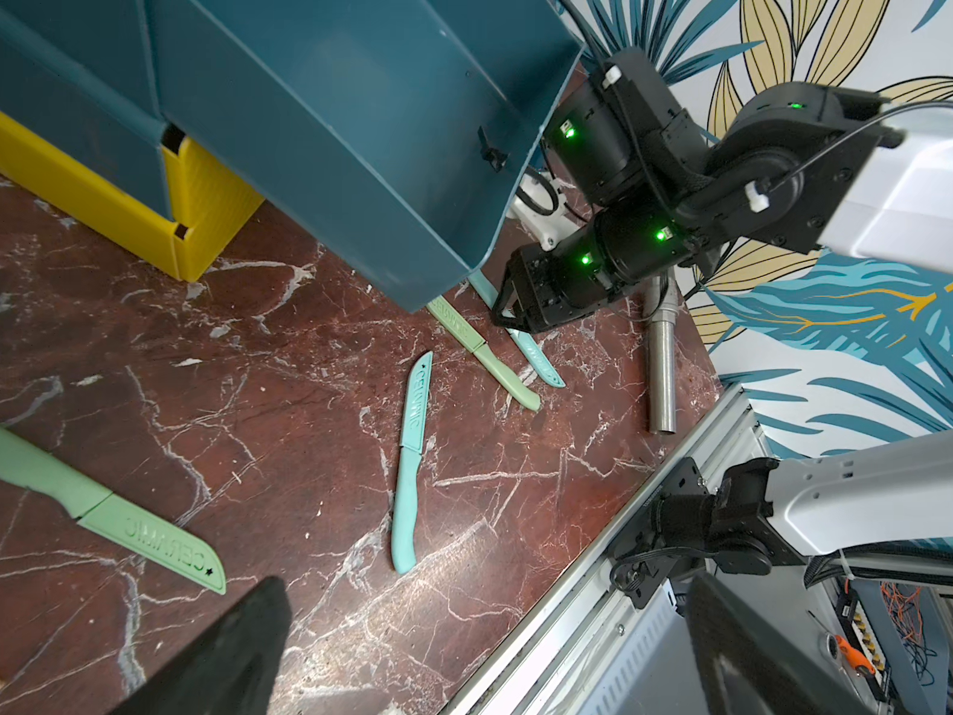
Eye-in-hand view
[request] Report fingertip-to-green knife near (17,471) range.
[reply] 27.6cm.
